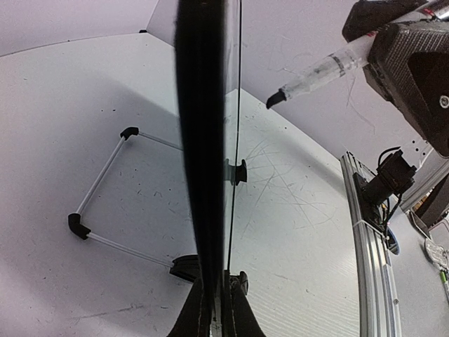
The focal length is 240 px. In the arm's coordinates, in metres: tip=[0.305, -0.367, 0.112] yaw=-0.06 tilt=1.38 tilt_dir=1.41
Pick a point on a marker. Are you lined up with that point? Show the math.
Marker: at (351, 57)
Going straight down, the gripper lands at: (156, 328)
Offset right in the image ≈ 0.000 m
Offset up in the image ≈ 0.031 m
Image right, in the arm's axes = (cos(yaw), sin(yaw)) = (cos(-0.06), sin(-0.06)) = (0.998, -0.060)
Image up, in the arm's axes = (-sin(yaw), cos(yaw)) = (0.060, 0.998)
Move = offset right · image right + offset up · image up = 0.000 · (0.998, -0.060) + 0.031 · (0.060, 0.998) = (0.002, 0.031) m
Goal = tip + move = (0.305, -0.367) + (0.002, 0.031) = (0.307, -0.336) m
Distance to move = √(0.002² + 0.031²) = 0.031 m
Lined up (within 0.02 m)? 0.031 ≥ 0.02, so no
